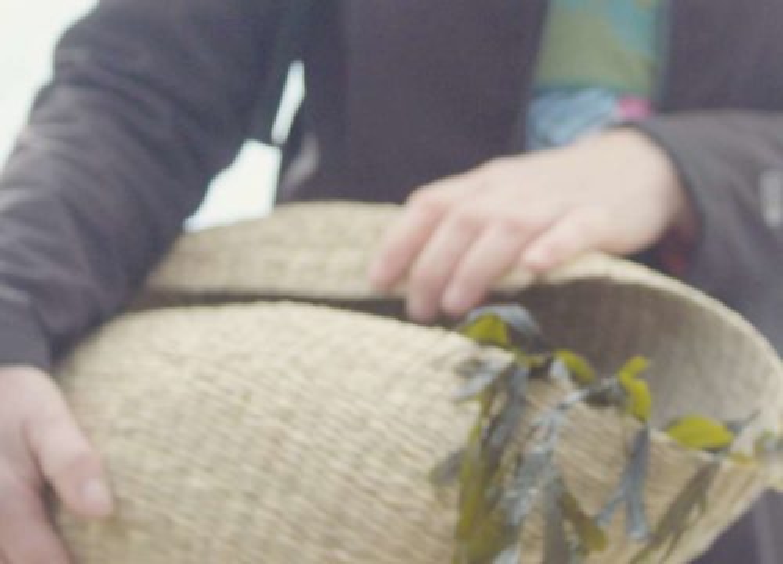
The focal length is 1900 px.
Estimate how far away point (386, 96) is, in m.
1.322
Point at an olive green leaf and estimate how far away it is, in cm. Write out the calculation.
Pixel: (503, 328)
Endpoints: (465, 320), (541, 334)
Size in pixels = √((541 - 465)² + (334 - 320)²) = 77 px
True size ≈ 4.0 cm
Distance = focal length × true size / size in pixels = 1900 × 4.0 / 77 = 98.7 cm
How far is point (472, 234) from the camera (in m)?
1.097
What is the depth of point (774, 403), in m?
1.030
